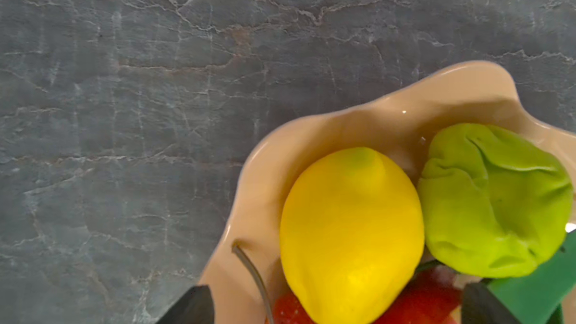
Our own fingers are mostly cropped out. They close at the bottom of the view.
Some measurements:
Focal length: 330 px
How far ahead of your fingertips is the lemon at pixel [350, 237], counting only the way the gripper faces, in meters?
0.032 meters.
